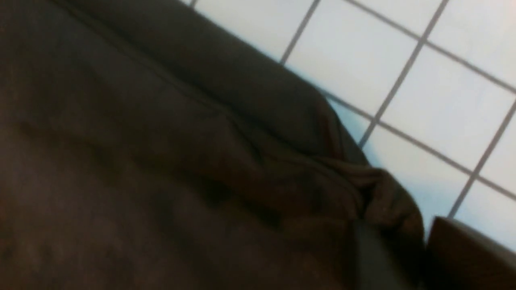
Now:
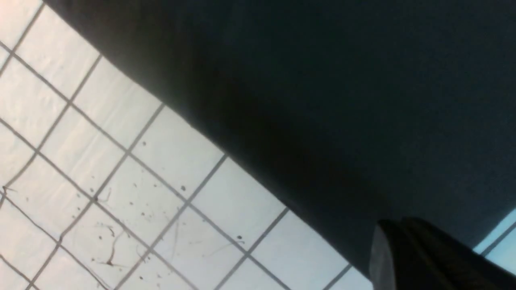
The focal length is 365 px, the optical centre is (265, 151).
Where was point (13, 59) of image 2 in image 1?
out of view
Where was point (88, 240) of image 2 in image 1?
out of view
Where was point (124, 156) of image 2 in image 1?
out of view
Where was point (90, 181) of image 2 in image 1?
out of view
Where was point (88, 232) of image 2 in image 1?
out of view
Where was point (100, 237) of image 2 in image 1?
out of view
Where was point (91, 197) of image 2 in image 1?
out of view
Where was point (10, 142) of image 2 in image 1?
out of view
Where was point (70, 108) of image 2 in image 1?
out of view
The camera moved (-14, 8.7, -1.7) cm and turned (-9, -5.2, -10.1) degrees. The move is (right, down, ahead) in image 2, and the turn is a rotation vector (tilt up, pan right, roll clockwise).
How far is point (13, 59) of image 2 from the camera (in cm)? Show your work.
Match in image 1: out of view, so can't triangulate
Estimated depth ≈ 24.2 cm
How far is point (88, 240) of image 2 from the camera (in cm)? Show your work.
Match in image 1: out of view, so can't triangulate
Estimated depth ≈ 24.6 cm
